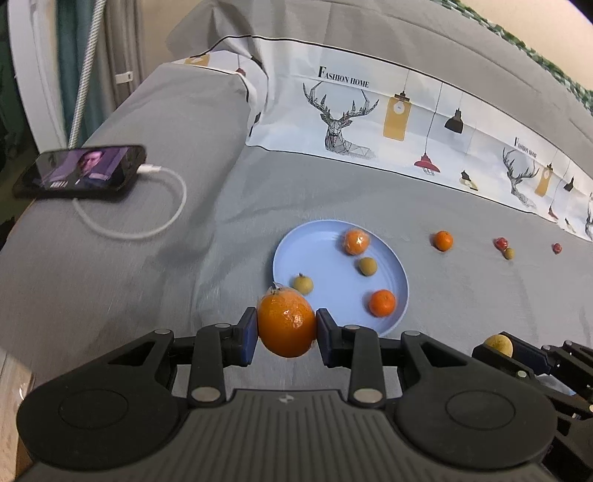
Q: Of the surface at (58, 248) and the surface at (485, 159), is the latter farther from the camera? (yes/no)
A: yes
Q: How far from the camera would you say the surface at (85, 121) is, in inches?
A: roughly 22.4 in
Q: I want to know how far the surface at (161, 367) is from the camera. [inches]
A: roughly 2.8 in
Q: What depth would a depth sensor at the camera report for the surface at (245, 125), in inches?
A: roughly 17.9 in
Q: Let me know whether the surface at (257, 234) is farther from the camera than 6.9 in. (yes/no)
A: yes
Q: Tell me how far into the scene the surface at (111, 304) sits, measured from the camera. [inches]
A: roughly 7.0 in
